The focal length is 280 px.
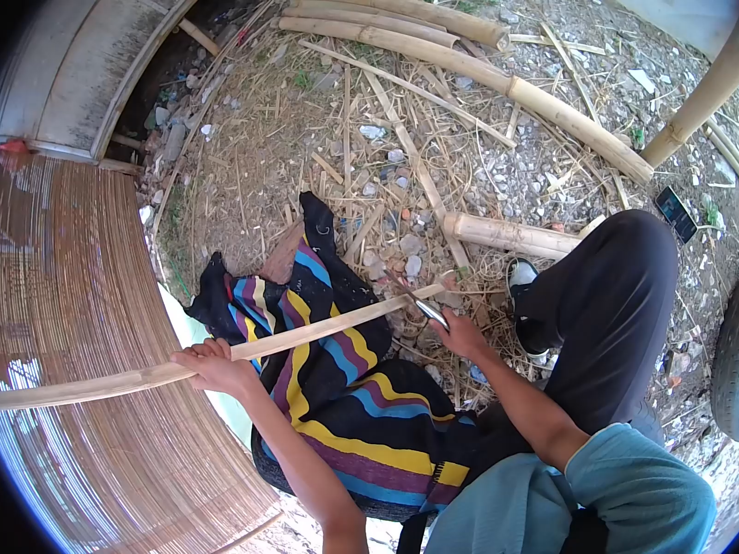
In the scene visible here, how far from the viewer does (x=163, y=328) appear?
110.6 cm

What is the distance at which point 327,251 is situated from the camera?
2.607ft

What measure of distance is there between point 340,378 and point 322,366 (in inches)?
1.93

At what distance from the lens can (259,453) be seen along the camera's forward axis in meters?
0.356

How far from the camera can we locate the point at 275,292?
2.964ft

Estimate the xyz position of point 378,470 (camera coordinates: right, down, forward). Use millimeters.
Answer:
(8, 299, 362)

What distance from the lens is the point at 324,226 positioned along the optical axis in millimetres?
797

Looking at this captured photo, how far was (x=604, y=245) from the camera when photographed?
9.13 inches

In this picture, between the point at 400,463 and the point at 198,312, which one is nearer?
the point at 400,463

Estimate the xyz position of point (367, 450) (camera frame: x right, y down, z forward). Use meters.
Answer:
(-0.009, 0.274, 0.388)

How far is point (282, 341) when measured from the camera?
0.420 m

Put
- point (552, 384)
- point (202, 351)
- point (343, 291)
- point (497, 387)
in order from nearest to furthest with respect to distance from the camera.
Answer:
1. point (202, 351)
2. point (552, 384)
3. point (497, 387)
4. point (343, 291)

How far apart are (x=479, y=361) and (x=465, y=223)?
328 mm

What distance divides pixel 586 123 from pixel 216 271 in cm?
135.6

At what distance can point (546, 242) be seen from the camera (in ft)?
1.829

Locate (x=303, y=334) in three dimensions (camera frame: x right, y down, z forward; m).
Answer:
(-0.108, 0.092, 0.446)

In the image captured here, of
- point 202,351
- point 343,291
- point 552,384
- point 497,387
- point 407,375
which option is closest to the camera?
point 202,351

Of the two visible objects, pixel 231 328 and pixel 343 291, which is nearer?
pixel 343 291

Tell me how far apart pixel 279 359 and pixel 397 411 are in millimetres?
282

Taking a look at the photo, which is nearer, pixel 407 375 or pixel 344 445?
pixel 344 445

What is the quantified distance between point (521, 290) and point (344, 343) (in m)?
0.432

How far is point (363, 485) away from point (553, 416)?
29.7 cm

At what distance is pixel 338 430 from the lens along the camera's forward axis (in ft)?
1.416
